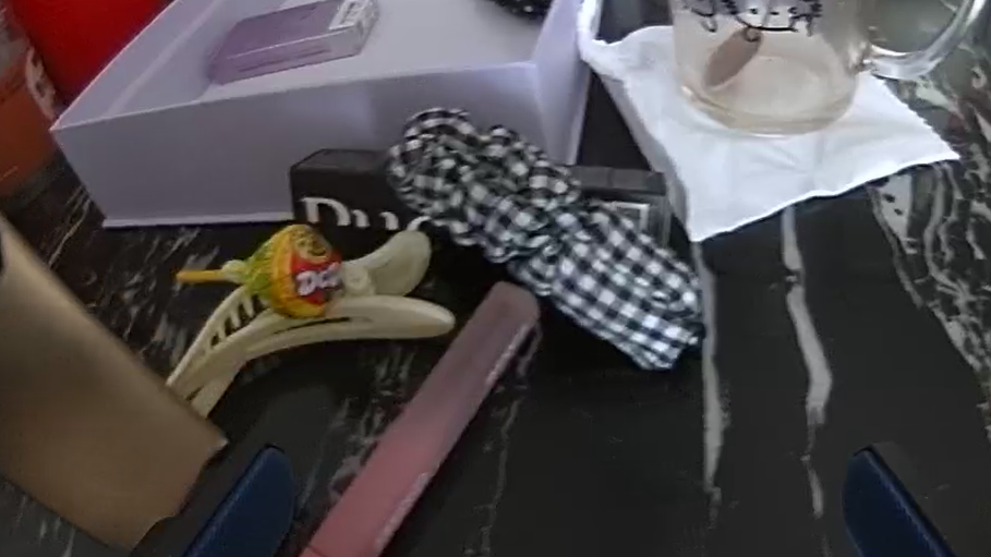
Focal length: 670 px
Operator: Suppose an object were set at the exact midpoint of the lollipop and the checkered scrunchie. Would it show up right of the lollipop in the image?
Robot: yes
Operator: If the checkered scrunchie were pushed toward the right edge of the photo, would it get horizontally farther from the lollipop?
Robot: yes
